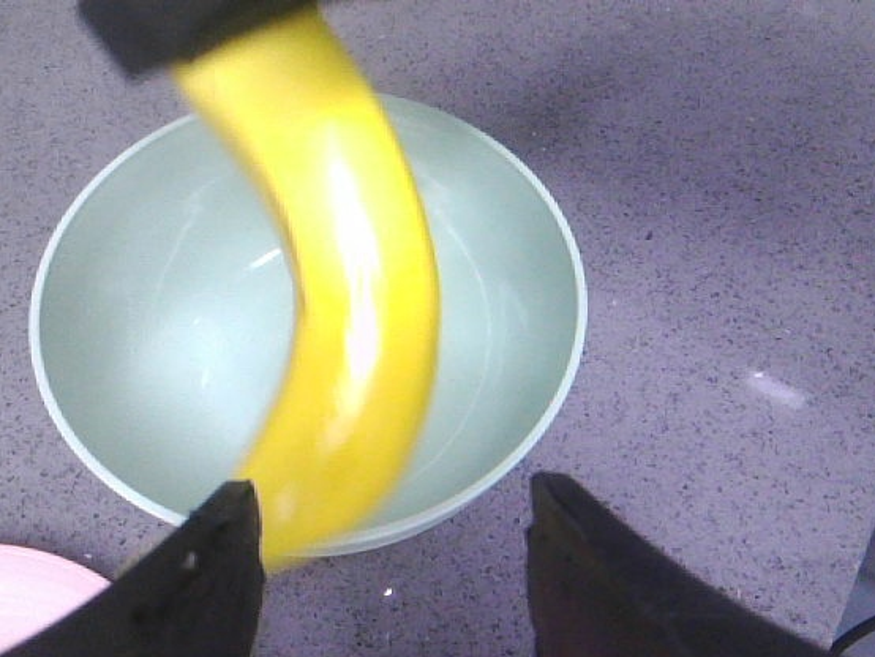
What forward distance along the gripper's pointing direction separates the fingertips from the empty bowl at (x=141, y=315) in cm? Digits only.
20.6
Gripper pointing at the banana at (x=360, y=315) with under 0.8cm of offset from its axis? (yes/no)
no
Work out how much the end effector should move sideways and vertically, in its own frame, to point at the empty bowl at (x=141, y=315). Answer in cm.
9.9 to the left, 2.7 down
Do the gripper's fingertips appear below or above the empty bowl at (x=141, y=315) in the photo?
below
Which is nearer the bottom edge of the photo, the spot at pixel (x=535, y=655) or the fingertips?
the spot at pixel (x=535, y=655)
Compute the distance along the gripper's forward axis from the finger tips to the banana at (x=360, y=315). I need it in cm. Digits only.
6.1
